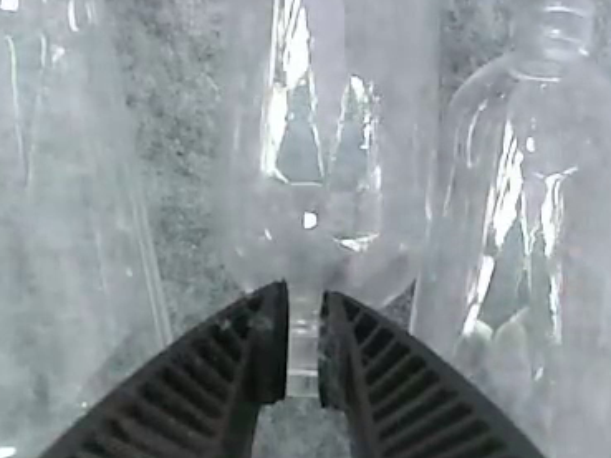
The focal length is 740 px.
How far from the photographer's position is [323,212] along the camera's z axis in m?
0.148

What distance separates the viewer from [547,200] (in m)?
0.167

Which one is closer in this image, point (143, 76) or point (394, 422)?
point (394, 422)

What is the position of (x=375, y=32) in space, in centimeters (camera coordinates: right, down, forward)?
(1.5, -4.2, 15.5)

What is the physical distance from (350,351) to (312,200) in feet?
0.135

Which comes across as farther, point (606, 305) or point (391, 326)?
point (606, 305)

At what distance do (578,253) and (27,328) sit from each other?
120 mm

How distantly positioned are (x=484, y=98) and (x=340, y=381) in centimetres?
8.6

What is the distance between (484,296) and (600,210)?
4.5cm

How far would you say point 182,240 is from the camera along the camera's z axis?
15.6cm

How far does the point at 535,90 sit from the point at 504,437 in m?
0.106

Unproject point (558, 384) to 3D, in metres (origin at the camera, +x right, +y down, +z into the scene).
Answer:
(0.055, 0.034, 0.161)

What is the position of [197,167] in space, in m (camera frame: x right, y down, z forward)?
(-0.023, -0.013, 0.160)

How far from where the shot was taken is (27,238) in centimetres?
14.9

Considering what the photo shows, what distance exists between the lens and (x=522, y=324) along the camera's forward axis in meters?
0.157

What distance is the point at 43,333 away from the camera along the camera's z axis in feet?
0.481

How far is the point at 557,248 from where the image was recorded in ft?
0.549

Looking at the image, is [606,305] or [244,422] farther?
[606,305]

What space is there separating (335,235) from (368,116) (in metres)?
0.026

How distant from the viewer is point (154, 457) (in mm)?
92

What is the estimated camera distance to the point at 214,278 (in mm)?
157
